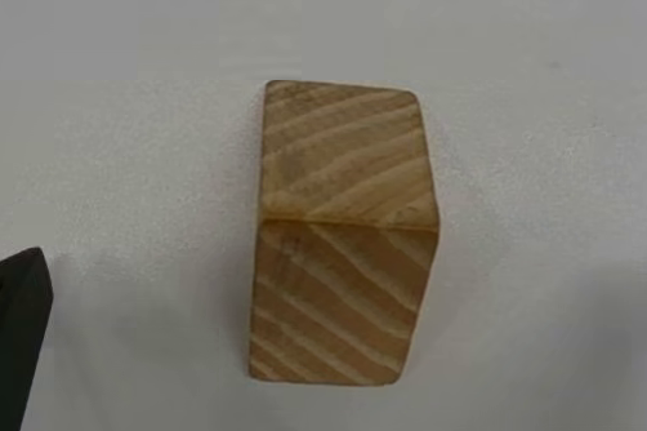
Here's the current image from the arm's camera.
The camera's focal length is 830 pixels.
| the triangular block width across (cm) | 2.5 |
| lens-to-triangular block distance (cm) | 11.1 |
| the triangular block span (cm) | 4.7 |
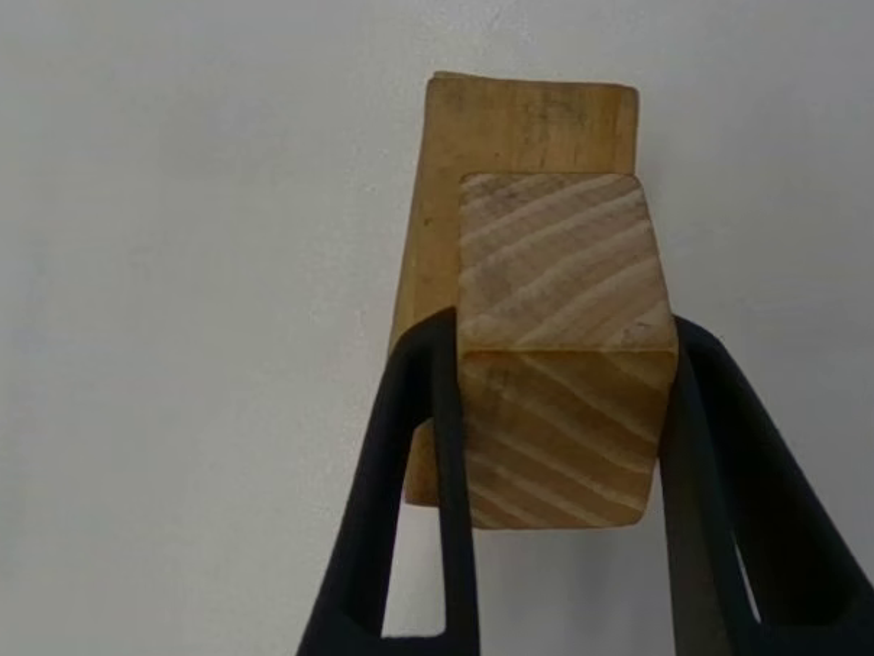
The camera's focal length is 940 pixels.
| the arched block width across (cm) | 2.4 |
| lens-to-arched block distance (cm) | 10.5 |
| the arched block span (cm) | 4.6 |
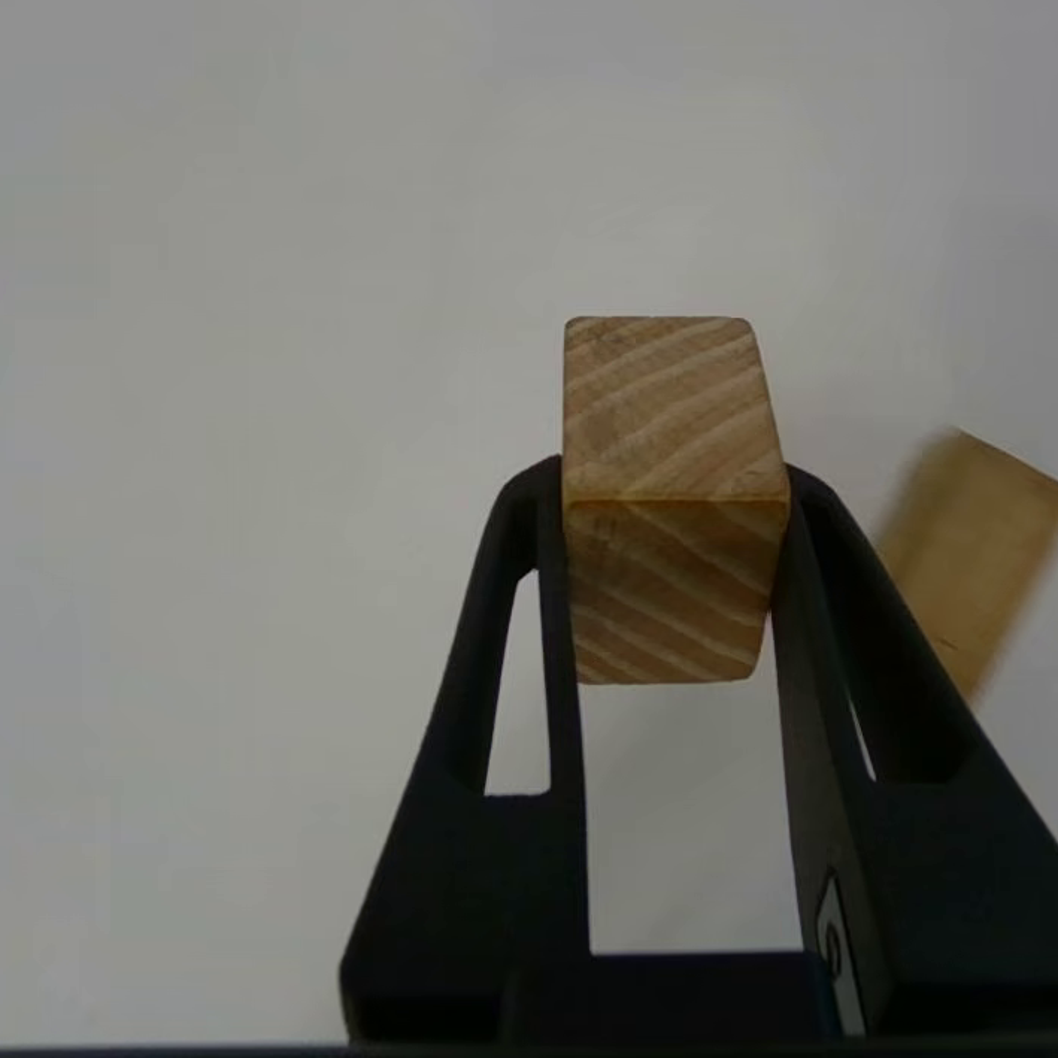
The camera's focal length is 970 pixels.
| the wood block width across (cm) | 2.4 |
| lens-to-wood block distance (cm) | 10.5 |
| the wood block span (cm) | 4.7 |
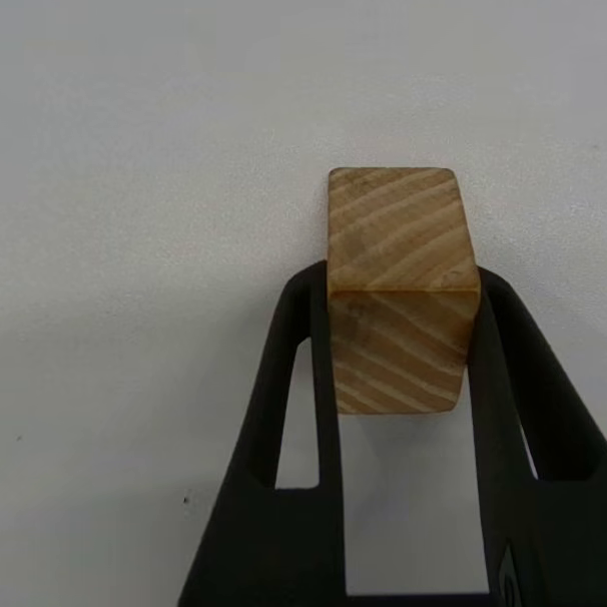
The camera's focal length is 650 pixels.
| the wedge width across (cm) | 2.4 |
| lens-to-wedge distance (cm) | 10.1 |
| the wedge span (cm) | 4.7 |
